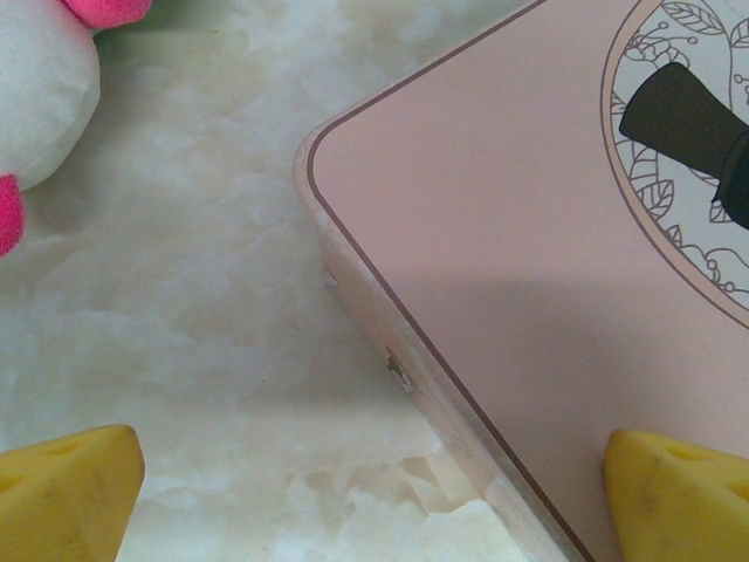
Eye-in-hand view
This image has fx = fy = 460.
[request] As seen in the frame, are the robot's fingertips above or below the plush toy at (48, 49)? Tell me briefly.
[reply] The robot's fingertips appear below the plush toy at (48, 49) in the frame.
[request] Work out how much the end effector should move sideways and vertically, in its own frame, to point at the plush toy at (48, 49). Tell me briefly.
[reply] You'd move 107 millimetres left and 76 millimetres up.
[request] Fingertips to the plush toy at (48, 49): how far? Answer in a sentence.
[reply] The Euclidean distance from the gripper fingertips to the plush toy at (48, 49) is 165 millimetres.
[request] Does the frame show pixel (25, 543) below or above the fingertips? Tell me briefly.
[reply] Pixel (25, 543) appears below the fingertips in the frame.
